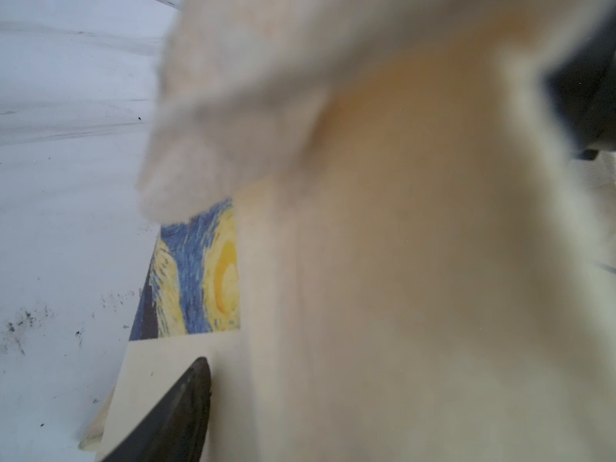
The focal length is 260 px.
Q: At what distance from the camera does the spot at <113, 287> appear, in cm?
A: About 21.9 cm
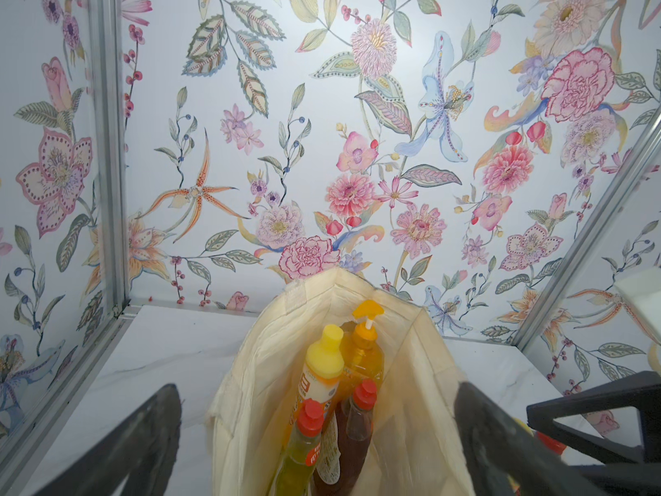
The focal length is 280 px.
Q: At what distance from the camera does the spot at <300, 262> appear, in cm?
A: About 72.4 cm
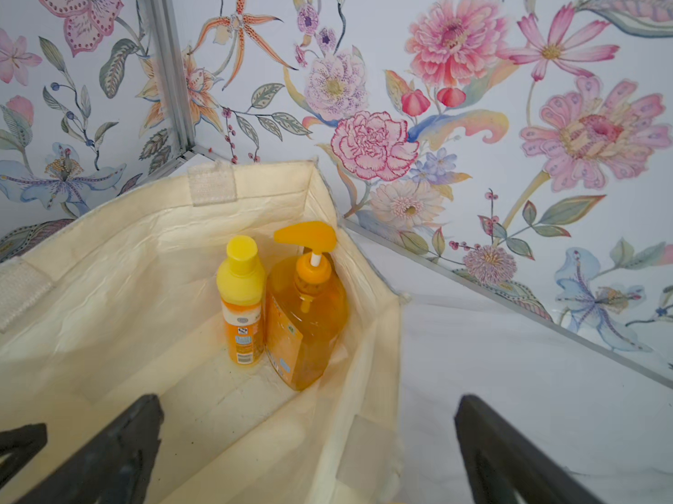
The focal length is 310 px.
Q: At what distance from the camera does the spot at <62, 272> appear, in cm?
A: About 19.4 cm
